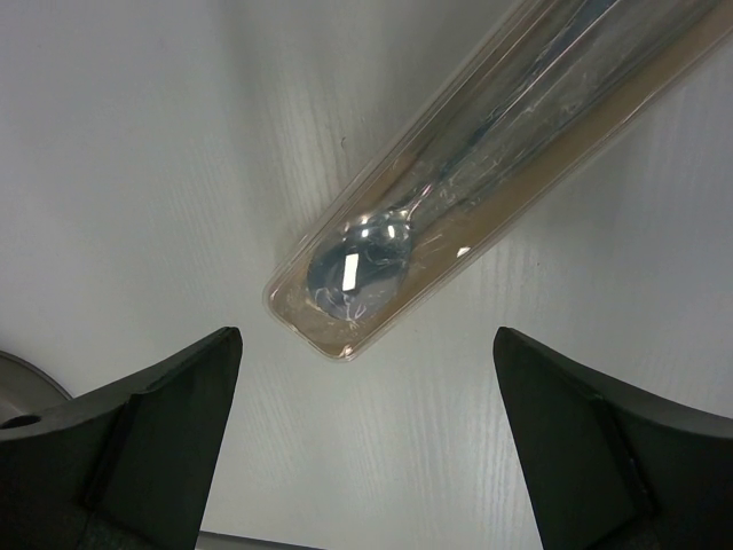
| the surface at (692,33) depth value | 0.130 metres. |
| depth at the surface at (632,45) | 0.134 metres. |
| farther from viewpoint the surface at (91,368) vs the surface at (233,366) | The surface at (91,368). |
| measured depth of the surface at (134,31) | 0.172 metres. |
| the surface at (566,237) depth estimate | 0.176 metres. |
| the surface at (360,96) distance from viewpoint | 0.167 metres. |
